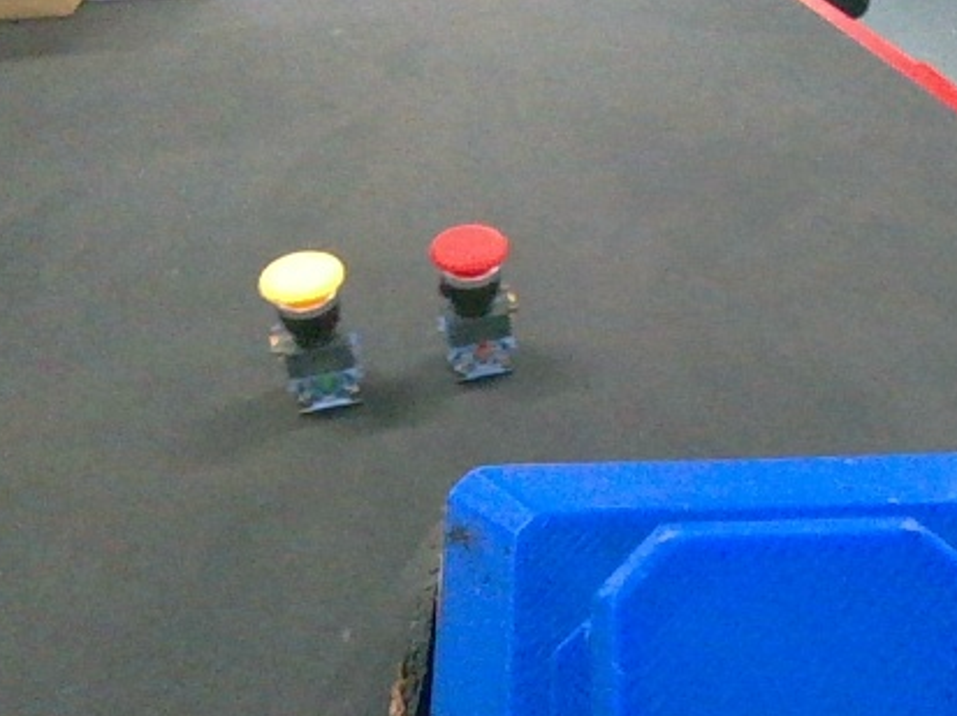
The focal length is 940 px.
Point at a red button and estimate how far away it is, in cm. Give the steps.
Location: (466, 251)
Opposite edges: (429, 252), (508, 252)
Apparent size = 508 − 429 = 79 px
Physical size ≈ 3.8 cm
Distance from the camera = focal length × physical size / apparent size = 940 × 3.8 / 79 = 45.2 cm
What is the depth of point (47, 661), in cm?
36.8
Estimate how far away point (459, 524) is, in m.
0.07
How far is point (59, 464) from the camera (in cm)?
45.4
